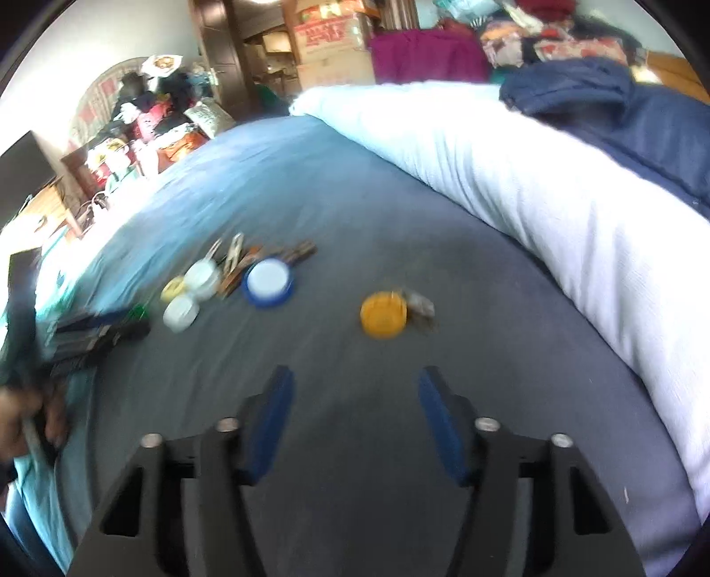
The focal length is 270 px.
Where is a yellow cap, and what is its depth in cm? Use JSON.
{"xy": [383, 313], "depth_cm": 16.3}
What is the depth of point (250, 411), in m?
0.080
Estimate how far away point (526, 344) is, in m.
0.141
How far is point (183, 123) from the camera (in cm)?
123.1
